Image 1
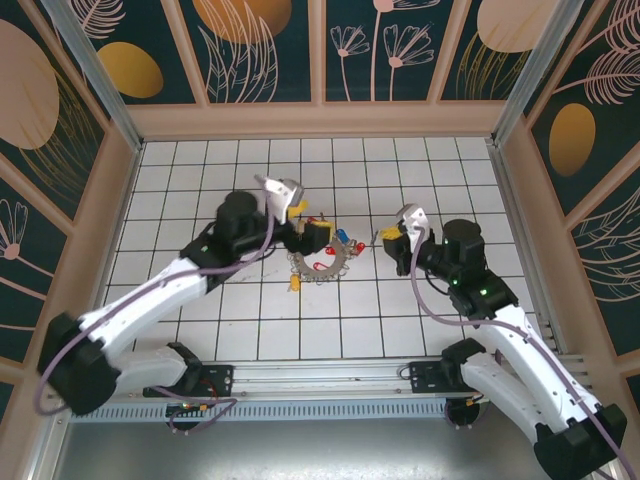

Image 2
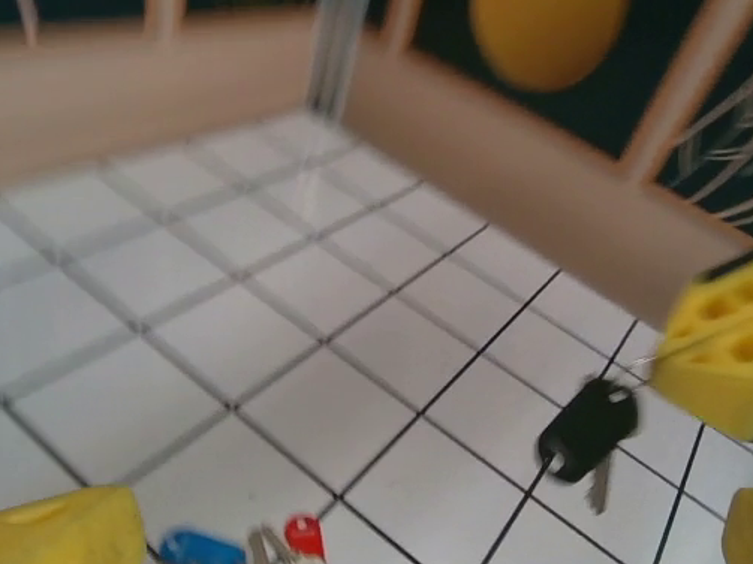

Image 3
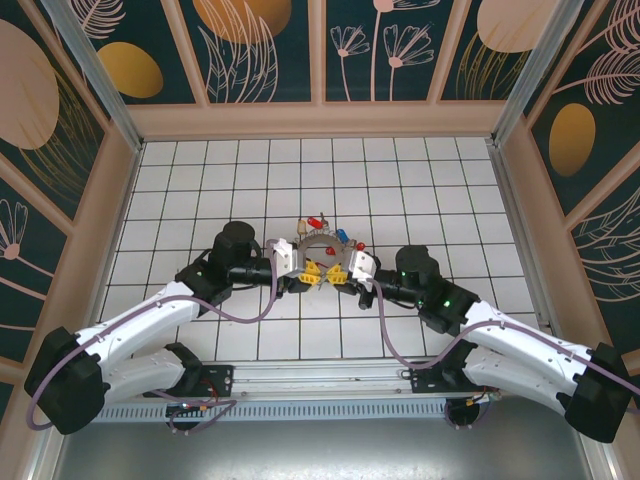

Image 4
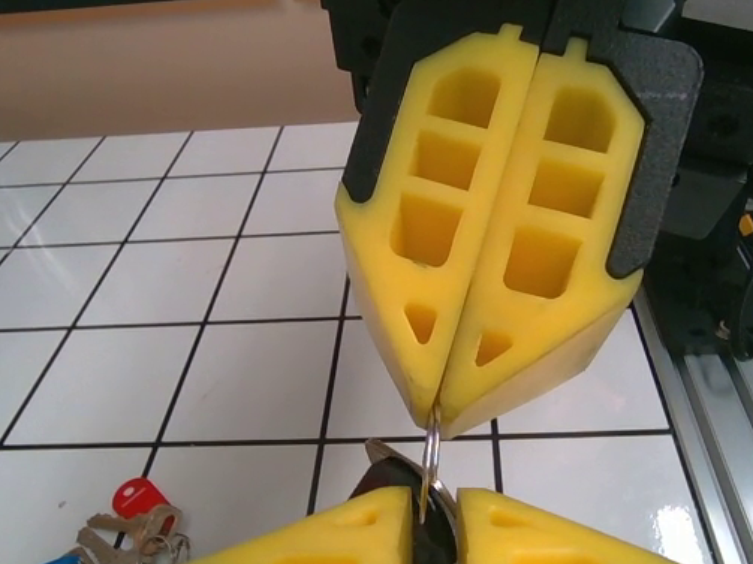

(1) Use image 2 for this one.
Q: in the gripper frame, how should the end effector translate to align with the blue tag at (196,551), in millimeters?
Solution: 133 millimeters to the left and 206 millimeters down, roughly.
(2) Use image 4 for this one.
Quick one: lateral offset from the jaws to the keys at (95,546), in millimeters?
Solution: For the keys at (95,546): 173 millimeters to the left.
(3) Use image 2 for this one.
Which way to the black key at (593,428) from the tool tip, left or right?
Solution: It's right for the black key at (593,428).
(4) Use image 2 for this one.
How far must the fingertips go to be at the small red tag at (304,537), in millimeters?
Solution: The fingertips are 301 millimeters from the small red tag at (304,537).
